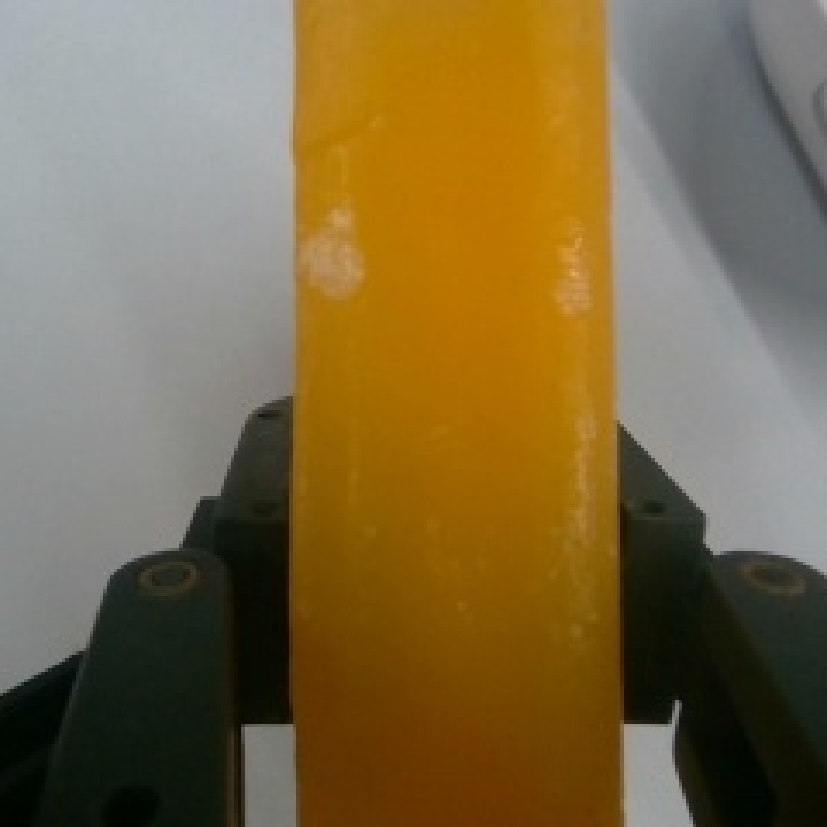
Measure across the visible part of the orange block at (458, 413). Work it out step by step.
Physical size ~ 3.1 cm
Edge pixels: (294, 413), (615, 413)
Apparent size = 615 - 294 = 321 px
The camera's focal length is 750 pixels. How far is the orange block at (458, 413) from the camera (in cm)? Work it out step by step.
Distance = focal length * physical size / apparent size = 750 * 3.1 / 321 = 7.2 cm
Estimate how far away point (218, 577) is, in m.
0.074
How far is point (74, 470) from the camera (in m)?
0.180
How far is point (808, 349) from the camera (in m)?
0.197
